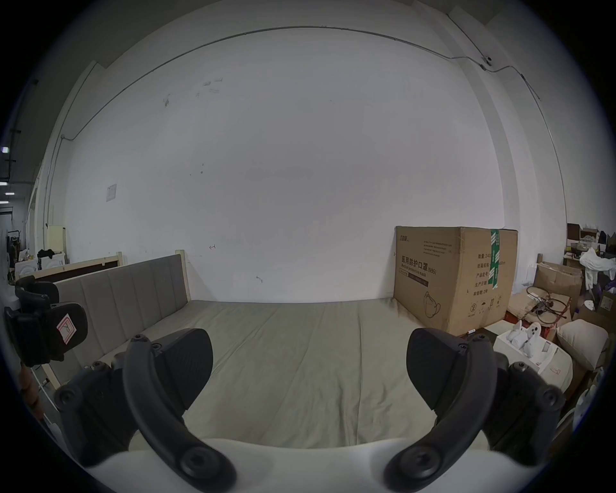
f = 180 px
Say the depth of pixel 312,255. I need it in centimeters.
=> 116.1 centimeters
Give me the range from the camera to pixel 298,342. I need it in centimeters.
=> 71.6 centimeters
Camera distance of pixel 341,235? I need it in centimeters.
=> 115.0 centimeters
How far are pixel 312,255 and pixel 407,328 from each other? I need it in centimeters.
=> 70.1 centimeters
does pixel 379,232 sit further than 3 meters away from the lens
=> no
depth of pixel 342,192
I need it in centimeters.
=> 112.3 centimeters
